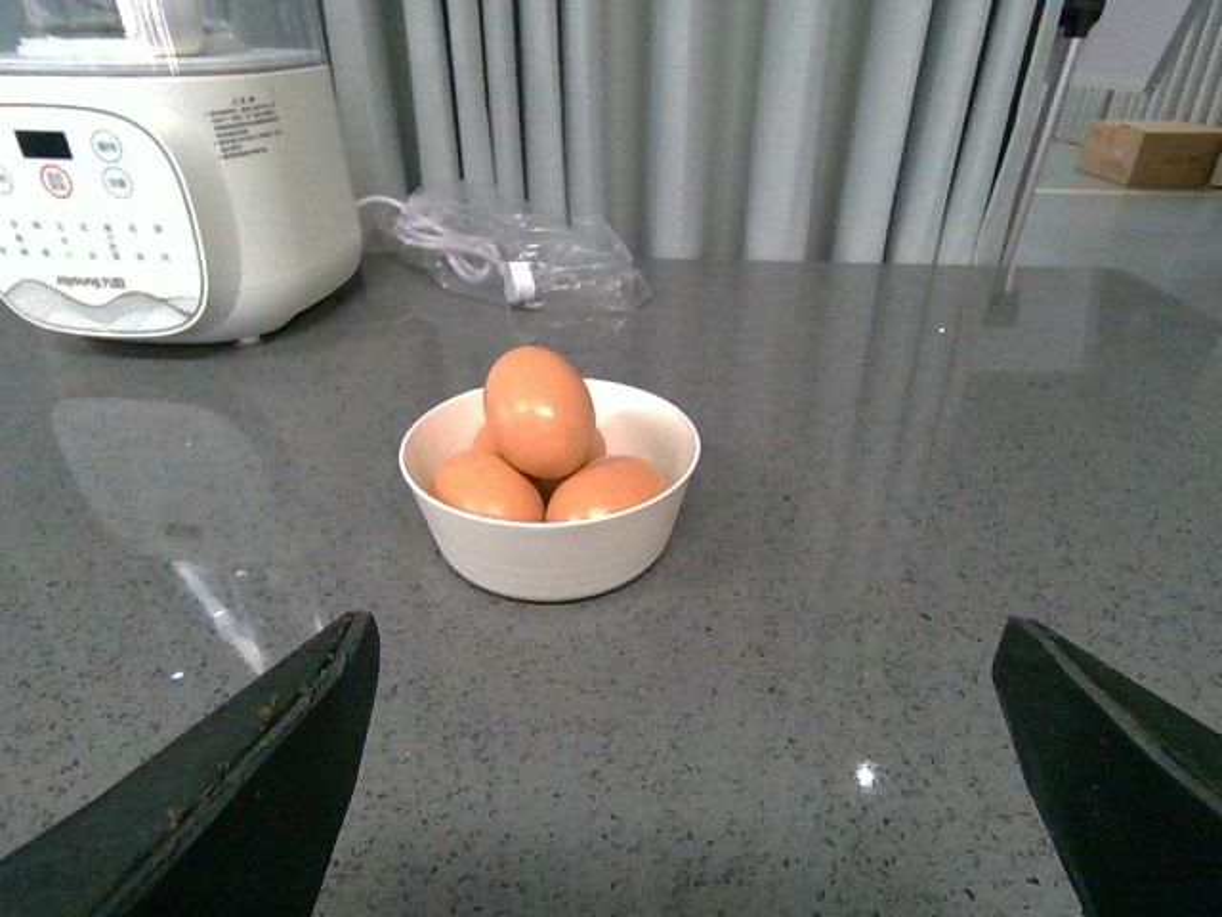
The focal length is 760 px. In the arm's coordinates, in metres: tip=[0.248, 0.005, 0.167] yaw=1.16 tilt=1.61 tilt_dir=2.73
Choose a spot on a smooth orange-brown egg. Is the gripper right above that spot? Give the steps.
Smooth orange-brown egg: pixel (478, 482)
Where the gripper would land: below the image
Error right in the image ≈ -0.060 m
Error up in the image ≈ 0.175 m
Image right, in the arm's axes = (cos(yaw), sin(yaw)) = (cos(1.16), sin(1.16)) = (0.399, 0.917)
Image up, in the arm's axes = (-sin(yaw), cos(yaw)) = (-0.917, 0.399)
Move = error right × image right + error up × image up = -0.060 × (0.399, 0.917) + 0.175 × (-0.917, 0.399) = (-0.184, 0.015) m
New position = tip + move = (0.248, 0.005) + (-0.184, 0.015) = (0.064, 0.020) m
Distance to move = √((-0.184)² + 0.015²) = 0.185 m
Lined up (within 0.02 m)? 0.185 ≥ 0.02, so no
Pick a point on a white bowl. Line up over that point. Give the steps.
White bowl: pixel (537, 562)
Where the gripper would land: below the image
Error right in the image ≈ -0.037 m
Error up in the image ≈ 0.147 m
Image right, in the arm's axes = (cos(yaw), sin(yaw)) = (cos(1.16), sin(1.16)) = (0.399, 0.917)
Image up, in the arm's axes = (-sin(yaw), cos(yaw)) = (-0.917, 0.399)
Move = error right × image right + error up × image up = -0.037 × (0.399, 0.917) + 0.147 × (-0.917, 0.399) = (-0.150, 0.025) m
New position = tip + move = (0.248, 0.005) + (-0.150, 0.025) = (0.098, 0.030) m
Distance to move = √((-0.150)² + 0.025²) = 0.152 m
Lined up before moving (within 0.02 m)? 0.152 ≥ 0.02, so no
